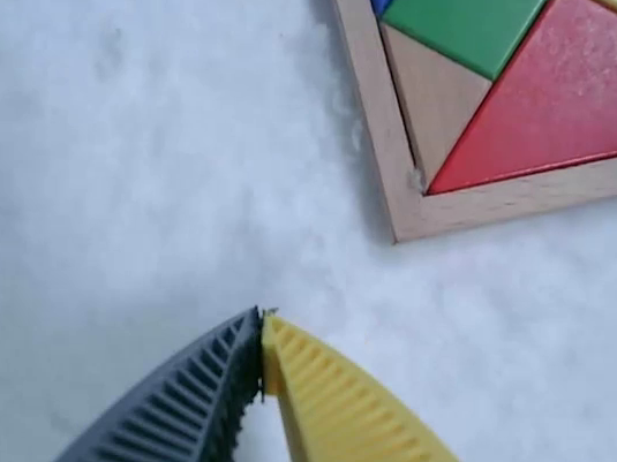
From the lens, point (450,259) is about 6.3 inches away.
The straight-line distance between point (405,19) and point (426,375) is 4.2 inches.
Straight-line distance, point (559,377) to point (524,258): 1.4 inches.
The distance of point (246,283) from point (450,259) is about 2.4 inches.
Point (559,377) appears at a camera distance of 6.2 inches.
